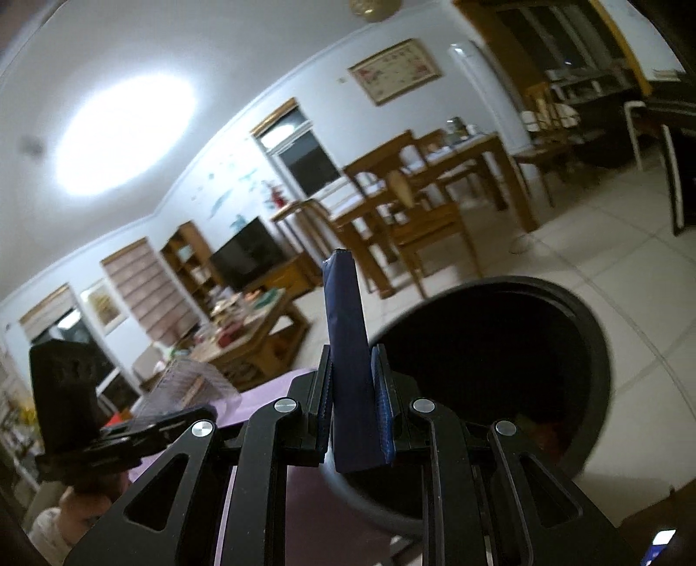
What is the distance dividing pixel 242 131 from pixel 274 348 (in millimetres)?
3106

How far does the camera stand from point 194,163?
344.5 centimetres

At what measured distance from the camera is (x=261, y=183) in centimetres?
352.7

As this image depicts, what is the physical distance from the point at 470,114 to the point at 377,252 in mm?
2221

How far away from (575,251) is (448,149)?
116.5 cm

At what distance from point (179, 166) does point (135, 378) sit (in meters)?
3.235

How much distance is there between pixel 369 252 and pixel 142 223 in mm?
4314

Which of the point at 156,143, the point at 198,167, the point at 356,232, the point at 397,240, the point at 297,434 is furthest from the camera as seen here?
the point at 198,167

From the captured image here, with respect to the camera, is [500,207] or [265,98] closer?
[500,207]

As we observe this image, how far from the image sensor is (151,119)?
201.8cm

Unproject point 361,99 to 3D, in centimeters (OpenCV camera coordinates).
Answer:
(14.6, -245.8, 283.0)

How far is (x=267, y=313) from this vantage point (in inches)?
83.53

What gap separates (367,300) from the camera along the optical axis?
234.5cm

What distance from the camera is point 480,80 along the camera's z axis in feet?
7.023

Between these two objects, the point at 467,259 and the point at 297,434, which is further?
the point at 467,259

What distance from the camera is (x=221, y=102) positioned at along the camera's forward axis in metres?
2.626

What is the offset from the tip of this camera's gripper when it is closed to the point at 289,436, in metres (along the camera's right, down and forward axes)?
(-0.020, 0.009, -0.054)

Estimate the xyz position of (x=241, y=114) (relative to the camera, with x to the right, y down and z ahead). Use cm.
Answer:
(-157.8, -254.5, 305.3)

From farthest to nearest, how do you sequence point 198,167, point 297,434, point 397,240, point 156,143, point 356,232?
point 198,167 > point 156,143 > point 356,232 > point 397,240 > point 297,434

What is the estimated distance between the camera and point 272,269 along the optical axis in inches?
144.27

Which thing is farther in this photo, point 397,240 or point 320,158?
point 320,158

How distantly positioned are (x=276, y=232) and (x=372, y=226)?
165.8 cm

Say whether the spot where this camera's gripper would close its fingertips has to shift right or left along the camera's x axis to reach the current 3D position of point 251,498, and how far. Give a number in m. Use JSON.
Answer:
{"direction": "left", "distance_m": 0.025}

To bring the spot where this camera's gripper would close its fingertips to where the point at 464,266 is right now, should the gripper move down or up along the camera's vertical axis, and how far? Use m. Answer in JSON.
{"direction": "up", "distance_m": 0.218}

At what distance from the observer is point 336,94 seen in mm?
2839

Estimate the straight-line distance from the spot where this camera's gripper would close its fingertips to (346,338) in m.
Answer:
0.014

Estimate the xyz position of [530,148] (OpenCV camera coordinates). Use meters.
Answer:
(1.825, -1.444, 2.000)
